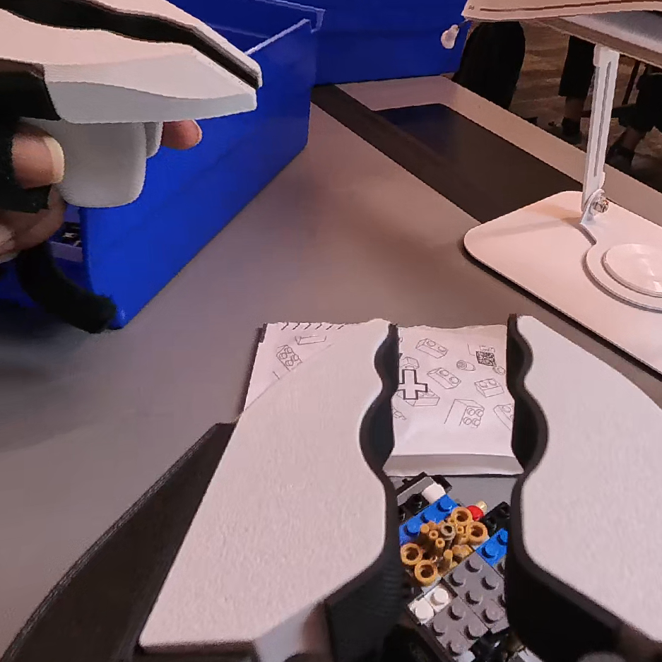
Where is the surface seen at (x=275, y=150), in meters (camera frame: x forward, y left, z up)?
(0.445, 0.032, 0.130)

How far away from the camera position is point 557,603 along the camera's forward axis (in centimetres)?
6.2

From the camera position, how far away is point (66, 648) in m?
0.068

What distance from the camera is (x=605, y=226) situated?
413 mm

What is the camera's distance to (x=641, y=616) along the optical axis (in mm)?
57

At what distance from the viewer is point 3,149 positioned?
7.46 inches

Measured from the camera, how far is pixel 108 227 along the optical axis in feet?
0.913

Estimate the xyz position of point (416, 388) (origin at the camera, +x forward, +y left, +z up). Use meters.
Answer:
(0.275, -0.045, -0.030)

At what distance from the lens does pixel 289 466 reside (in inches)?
3.47

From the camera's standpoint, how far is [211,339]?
1.039 feet

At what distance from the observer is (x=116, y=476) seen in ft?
0.825

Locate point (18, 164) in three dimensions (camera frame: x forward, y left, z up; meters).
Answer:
(0.192, 0.085, 0.047)
